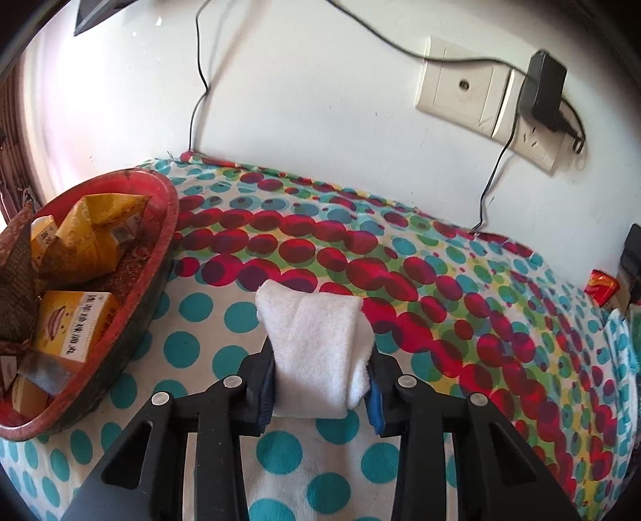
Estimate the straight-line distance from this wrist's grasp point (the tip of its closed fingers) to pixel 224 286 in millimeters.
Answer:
84

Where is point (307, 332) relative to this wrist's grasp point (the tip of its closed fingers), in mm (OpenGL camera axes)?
(-6, 13, 36)

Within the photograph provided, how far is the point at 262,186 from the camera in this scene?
0.892 feet

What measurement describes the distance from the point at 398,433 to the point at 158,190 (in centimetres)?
27.1

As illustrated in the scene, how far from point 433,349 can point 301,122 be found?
0.261 meters

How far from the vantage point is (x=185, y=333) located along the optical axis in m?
0.139

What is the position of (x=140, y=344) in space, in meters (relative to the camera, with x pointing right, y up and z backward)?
(-0.118, -0.047, -0.126)

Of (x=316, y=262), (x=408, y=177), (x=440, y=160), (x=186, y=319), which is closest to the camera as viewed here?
(x=186, y=319)

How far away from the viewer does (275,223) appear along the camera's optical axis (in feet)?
0.738

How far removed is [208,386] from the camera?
119 millimetres

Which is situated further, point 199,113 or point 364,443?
point 199,113

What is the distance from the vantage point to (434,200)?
25.6cm

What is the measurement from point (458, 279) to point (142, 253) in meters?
0.287

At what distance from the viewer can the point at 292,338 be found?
0.303 ft

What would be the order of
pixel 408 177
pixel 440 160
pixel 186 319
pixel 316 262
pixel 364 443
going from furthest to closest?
pixel 408 177
pixel 440 160
pixel 316 262
pixel 186 319
pixel 364 443

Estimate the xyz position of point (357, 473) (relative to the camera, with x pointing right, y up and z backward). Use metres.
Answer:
(0.019, -0.104, -0.095)

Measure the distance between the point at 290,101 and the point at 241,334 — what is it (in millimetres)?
245

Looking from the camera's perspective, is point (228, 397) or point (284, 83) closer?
point (228, 397)

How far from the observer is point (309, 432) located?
109mm

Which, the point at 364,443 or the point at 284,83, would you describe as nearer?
the point at 364,443

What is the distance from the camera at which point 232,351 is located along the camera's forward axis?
0.137m

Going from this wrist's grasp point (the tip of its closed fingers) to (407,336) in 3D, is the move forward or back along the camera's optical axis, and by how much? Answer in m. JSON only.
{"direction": "forward", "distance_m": 0.027}

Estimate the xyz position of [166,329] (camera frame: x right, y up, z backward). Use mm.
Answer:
(-101, -38, -138)

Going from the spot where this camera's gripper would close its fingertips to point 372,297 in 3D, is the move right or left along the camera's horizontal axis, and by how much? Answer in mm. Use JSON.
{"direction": "right", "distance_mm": 37}

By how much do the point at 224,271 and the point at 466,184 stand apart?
0.852 ft

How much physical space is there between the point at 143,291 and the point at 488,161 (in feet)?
1.044

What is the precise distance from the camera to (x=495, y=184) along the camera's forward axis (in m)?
0.211
